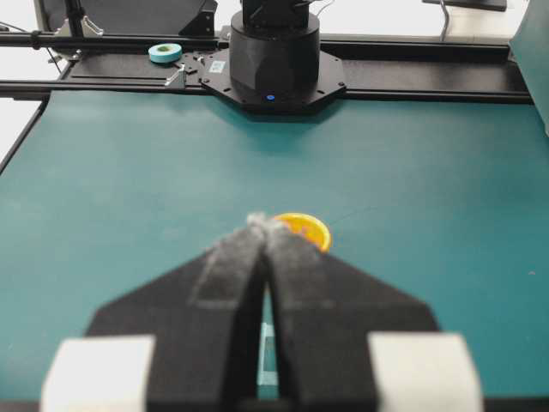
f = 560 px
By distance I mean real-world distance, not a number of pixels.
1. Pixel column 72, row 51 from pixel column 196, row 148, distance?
The distance is about 41.4 centimeters.
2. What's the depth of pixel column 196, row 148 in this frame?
It's about 73.8 centimeters away.
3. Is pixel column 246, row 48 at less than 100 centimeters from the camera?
Yes
